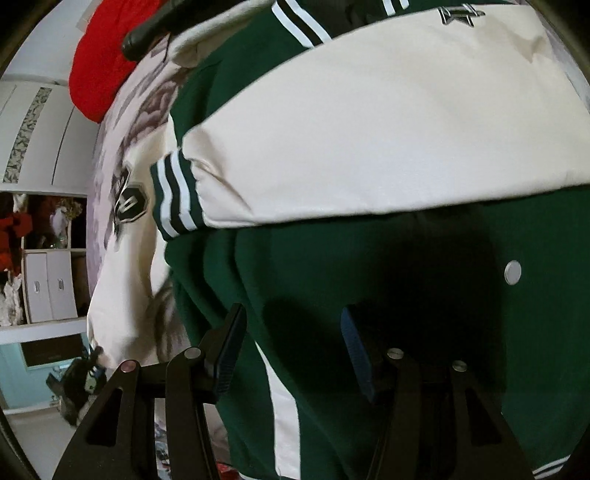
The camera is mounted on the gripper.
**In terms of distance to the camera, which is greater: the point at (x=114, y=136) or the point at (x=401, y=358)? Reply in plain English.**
The point at (x=114, y=136), it's more distant.

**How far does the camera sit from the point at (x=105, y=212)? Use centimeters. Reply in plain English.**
Close to 38.5 centimeters.

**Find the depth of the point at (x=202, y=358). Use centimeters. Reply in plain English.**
7.5 centimeters from the camera.

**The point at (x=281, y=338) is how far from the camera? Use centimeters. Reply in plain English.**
12.4 centimeters or so.

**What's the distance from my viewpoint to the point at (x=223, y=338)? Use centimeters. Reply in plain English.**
Somewhere near 8.8 centimeters.

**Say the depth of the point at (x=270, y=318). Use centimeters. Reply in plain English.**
Approximately 12.8 centimeters.

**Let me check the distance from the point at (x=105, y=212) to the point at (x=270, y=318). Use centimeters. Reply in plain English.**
roughly 51.1 centimeters

